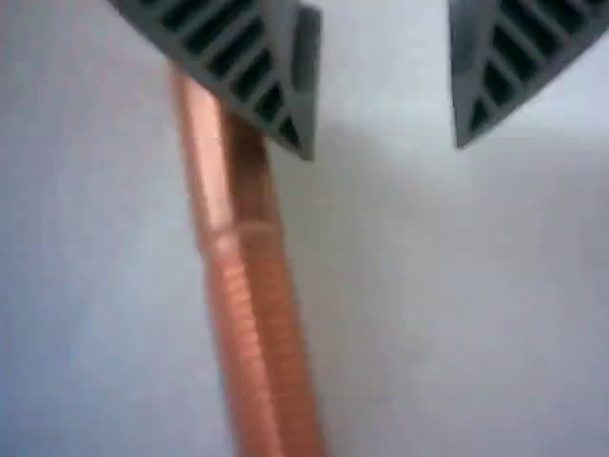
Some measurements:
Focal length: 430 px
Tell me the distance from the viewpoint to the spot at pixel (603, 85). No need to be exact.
99mm.
